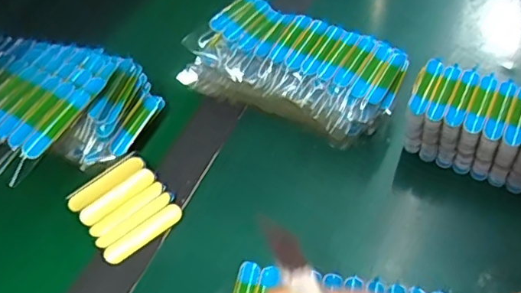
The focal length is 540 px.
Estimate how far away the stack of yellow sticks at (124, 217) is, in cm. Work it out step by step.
Opposite edges: (90, 236), (164, 185)
Physical span: about 7.2 cm
Span in pixels = sqrt((164 - 90)^2 + (236 - 185)^2) = 90 px
Distance = focal length * physical span / span in pixels = 540 * 7.2 / 90 = 43.2 cm
